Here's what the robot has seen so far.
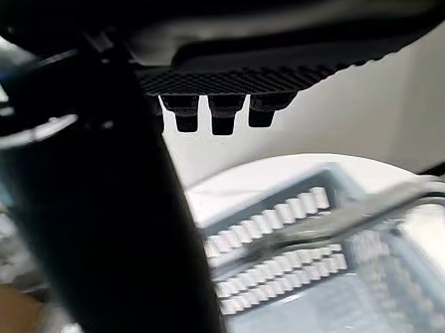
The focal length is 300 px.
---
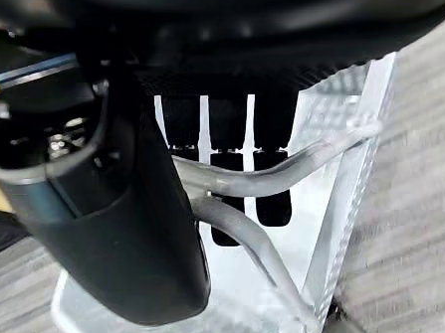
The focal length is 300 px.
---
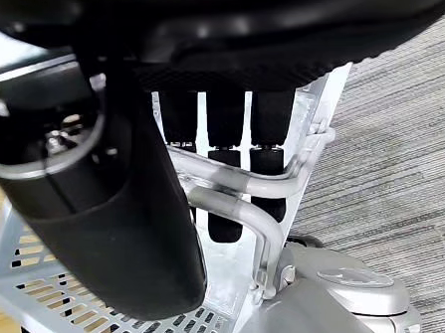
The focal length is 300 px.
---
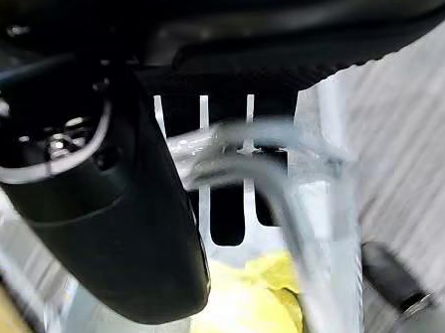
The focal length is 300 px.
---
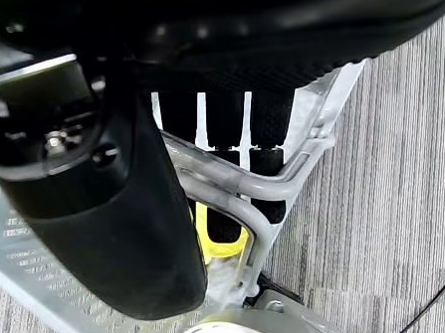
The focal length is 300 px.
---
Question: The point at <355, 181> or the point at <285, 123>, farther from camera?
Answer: The point at <355, 181>

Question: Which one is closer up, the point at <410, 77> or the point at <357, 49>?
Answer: The point at <357, 49>

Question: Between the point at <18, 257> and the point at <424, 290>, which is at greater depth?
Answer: The point at <424, 290>

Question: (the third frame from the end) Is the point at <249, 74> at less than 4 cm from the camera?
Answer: No

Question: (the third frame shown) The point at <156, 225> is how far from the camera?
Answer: Approx. 7 cm

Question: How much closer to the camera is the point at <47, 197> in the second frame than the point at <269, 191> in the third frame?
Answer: 5 cm

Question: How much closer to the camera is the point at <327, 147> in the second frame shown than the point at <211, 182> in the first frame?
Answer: 64 cm

